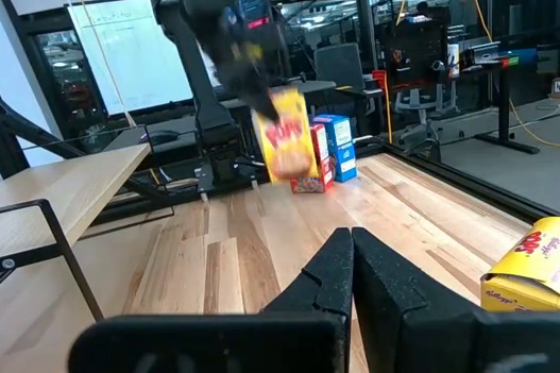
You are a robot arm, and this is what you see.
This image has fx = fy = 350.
Where do I need to move, side to side and up and down, to be pointing at the yellow carton at x=544, y=277? Measure in mm. 98 to the right, 46 down
How far in front of the end effector tip, along its axis, is the yellow carton at x=544, y=277? Measure in mm. 44
